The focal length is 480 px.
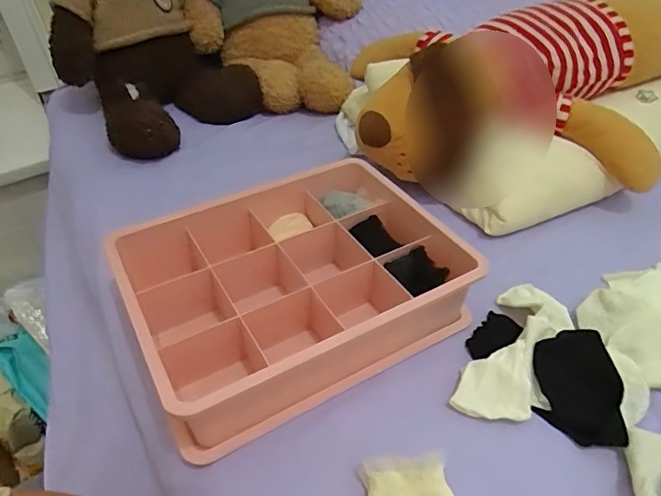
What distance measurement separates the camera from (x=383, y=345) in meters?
0.428

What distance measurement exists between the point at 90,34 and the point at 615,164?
0.744 meters

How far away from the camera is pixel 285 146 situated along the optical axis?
2.421 ft

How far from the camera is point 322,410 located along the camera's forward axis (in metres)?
0.405

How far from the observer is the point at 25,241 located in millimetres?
786

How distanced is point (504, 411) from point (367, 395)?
11.4cm

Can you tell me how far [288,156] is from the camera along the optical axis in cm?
73.0

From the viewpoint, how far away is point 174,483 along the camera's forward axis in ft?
1.274

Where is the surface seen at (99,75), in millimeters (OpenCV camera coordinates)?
(-351, -261, 733)

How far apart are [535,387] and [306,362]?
0.206 m

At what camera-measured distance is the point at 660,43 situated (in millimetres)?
685

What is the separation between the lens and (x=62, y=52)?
716mm

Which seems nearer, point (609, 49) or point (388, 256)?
point (388, 256)

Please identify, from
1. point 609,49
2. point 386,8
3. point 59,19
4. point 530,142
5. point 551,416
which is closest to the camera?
point 551,416

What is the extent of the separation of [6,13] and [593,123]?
3.091 feet

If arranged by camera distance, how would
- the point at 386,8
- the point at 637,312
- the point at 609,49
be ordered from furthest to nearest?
the point at 386,8 > the point at 609,49 > the point at 637,312

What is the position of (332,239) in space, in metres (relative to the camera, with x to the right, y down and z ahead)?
(0.002, -0.010, 0.518)

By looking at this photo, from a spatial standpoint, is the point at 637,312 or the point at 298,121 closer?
the point at 637,312

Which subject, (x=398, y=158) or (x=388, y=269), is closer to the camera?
(x=388, y=269)

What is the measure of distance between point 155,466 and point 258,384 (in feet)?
0.496

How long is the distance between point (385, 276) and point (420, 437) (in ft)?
0.504

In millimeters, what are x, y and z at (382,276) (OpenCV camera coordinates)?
(51, 28, 475)

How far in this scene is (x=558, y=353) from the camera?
0.426 meters
